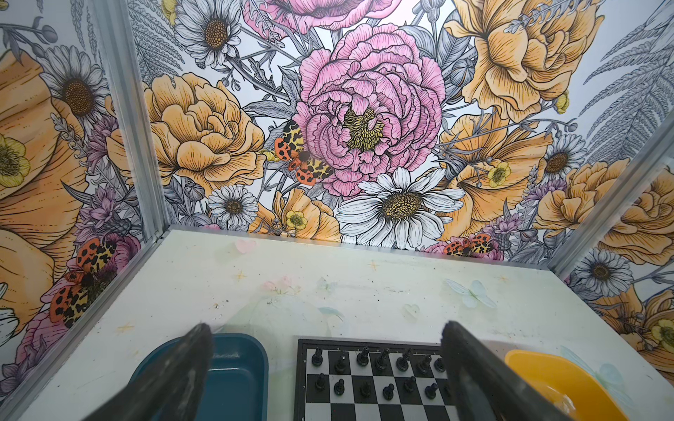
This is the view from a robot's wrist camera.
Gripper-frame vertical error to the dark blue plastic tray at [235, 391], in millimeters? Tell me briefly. Move 300mm down.
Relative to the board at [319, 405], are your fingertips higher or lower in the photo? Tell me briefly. The fingertips are higher in the photo.
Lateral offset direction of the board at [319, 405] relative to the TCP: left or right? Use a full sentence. To line up with the board at [319, 405], the gripper must shift left.
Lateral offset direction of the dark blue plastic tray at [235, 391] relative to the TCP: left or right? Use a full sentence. To line up with the dark blue plastic tray at [235, 391], the gripper must shift left.
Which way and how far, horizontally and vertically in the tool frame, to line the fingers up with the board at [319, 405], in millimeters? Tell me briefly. Move 10mm left and 306mm down.
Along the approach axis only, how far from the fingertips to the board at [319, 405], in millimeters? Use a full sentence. Depth-wise, along the approach, the board at [319, 405] lies in front of the fingers by 119mm.
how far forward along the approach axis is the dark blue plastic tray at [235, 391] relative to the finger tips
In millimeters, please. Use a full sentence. The remaining forward travel before the fingers are even with the dark blue plastic tray at [235, 391] is 136mm.
